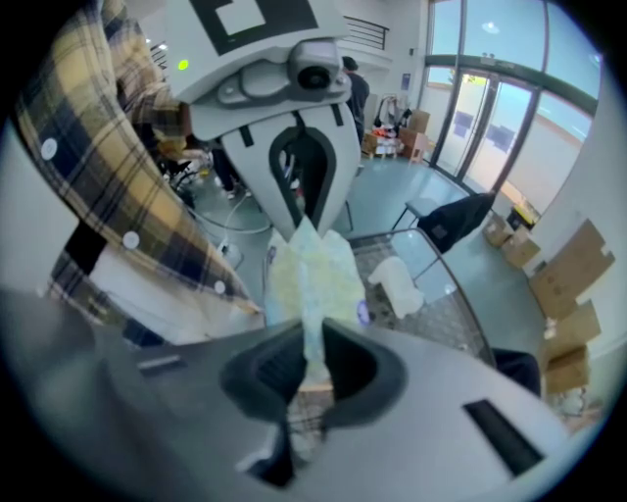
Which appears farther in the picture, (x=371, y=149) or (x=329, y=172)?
(x=371, y=149)

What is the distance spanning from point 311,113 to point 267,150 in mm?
41

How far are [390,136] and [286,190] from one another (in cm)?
390.6

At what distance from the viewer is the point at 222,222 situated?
155.3cm

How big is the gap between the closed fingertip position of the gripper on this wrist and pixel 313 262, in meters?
0.041

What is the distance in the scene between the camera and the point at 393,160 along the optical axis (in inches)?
112.71

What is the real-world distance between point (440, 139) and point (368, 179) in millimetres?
2374

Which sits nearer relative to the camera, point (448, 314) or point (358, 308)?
point (358, 308)

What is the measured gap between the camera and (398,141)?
2717 millimetres

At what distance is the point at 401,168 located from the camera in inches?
102.74

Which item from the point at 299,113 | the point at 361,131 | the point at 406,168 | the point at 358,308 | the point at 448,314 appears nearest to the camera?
the point at 299,113

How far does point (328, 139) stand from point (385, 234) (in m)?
0.505

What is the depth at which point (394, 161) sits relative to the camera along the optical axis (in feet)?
9.272

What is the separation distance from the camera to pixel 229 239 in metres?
1.374

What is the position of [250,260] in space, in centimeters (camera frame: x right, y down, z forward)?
(-63.7, 13.4, 126.0)

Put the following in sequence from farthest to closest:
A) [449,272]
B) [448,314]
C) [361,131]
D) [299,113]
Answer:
[361,131]
[449,272]
[448,314]
[299,113]

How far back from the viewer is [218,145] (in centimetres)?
7.9

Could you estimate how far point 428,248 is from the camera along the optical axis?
1.634ft

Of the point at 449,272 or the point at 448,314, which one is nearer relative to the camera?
the point at 448,314

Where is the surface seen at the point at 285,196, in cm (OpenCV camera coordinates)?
(-2.4, -3.4, 9.7)

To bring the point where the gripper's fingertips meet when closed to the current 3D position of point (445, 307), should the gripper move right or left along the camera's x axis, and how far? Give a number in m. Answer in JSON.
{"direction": "right", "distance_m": 0.407}

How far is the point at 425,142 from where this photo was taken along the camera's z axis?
2.512 m

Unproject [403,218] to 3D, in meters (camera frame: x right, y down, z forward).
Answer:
(1.033, -0.342, 1.654)

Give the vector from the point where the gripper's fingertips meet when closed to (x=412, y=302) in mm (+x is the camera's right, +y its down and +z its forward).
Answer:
(248, 94, 220)

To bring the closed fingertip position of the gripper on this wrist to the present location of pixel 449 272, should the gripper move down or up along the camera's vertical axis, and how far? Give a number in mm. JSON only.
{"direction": "down", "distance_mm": 44}

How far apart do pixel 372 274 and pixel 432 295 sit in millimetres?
224

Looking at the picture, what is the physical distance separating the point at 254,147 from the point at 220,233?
1691mm
